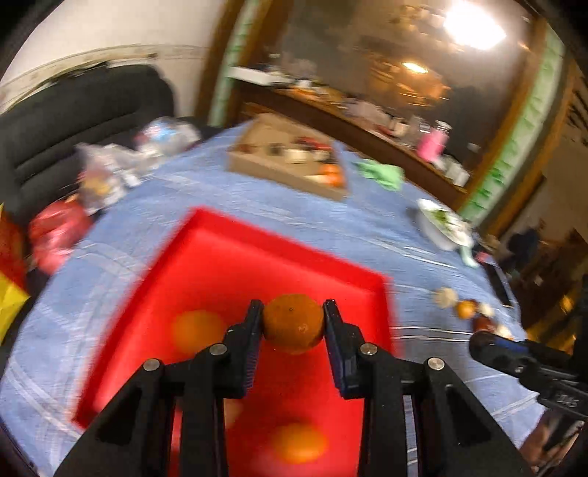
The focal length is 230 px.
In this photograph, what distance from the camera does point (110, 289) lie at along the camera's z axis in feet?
0.48

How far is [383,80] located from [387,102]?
0.11 meters

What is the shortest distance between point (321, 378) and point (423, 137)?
3.011 ft

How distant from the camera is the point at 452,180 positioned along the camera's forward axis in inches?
28.95

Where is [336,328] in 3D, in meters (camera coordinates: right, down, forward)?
(0.019, 0.035, 0.091)

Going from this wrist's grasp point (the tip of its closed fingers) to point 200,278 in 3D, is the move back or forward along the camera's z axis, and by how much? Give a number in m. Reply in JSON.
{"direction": "forward", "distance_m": 0.069}

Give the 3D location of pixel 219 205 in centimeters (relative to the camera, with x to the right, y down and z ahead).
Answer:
(-9.6, -5.4, 27.8)

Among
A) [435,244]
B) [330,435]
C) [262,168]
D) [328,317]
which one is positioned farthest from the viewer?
[435,244]

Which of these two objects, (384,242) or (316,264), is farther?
(384,242)

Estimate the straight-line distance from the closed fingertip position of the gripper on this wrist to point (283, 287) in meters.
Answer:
0.10

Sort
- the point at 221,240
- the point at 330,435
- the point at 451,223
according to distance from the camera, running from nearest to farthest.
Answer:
the point at 330,435, the point at 221,240, the point at 451,223

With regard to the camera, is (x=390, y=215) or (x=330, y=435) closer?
(x=330, y=435)

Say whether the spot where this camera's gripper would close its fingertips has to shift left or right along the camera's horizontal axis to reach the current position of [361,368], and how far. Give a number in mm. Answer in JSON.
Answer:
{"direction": "right", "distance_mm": 25}

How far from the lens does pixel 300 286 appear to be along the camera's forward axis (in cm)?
23.6

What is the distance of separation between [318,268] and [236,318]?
10.7 cm

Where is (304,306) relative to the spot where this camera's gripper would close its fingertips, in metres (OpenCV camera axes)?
(0.005, -0.006, -0.024)

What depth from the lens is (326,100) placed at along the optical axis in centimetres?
84.0

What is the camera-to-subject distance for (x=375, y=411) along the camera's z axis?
0.156ft

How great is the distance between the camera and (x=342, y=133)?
803mm

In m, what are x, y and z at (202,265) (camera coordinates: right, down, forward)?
(-0.090, 0.018, 0.211)

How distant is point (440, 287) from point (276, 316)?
0.35 m

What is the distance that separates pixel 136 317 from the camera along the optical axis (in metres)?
0.15

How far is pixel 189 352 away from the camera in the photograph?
138 millimetres

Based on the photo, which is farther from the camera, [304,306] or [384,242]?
[384,242]

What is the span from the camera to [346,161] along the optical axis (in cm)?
57.4

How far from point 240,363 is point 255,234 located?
17.2 cm

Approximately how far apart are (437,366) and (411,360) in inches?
7.66
